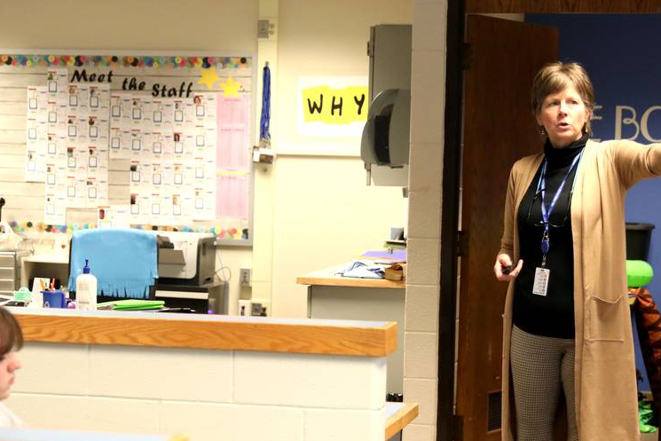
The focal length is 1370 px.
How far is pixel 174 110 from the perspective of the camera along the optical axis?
9181mm

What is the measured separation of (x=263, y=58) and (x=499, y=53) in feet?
11.0

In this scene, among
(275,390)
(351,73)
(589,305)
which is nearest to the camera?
(275,390)

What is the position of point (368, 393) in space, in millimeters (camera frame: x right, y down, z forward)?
(85, 385, 3037)

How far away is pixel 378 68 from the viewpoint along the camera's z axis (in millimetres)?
6641

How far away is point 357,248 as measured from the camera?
357 inches

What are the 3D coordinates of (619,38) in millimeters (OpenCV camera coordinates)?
(1779, -1116, 8570)

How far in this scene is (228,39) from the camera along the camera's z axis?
9108 mm

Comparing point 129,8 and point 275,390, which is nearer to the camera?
point 275,390

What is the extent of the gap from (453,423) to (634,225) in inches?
111

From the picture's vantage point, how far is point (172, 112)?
30.1 feet

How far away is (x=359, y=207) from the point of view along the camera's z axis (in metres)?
9.04

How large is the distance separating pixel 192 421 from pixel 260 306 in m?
6.05

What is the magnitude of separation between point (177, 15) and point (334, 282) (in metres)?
3.47

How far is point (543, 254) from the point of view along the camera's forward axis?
13.5ft

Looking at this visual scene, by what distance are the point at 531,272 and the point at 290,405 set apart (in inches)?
51.5

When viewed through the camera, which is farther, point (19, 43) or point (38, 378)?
point (19, 43)

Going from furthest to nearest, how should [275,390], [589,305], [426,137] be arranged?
[426,137] > [589,305] > [275,390]

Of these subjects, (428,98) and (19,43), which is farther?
(19,43)

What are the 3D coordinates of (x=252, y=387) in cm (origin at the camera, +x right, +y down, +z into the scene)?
(-18, 38, 308)

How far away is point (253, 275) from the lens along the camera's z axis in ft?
29.9

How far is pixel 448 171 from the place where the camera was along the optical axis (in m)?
5.68

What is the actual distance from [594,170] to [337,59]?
511 centimetres
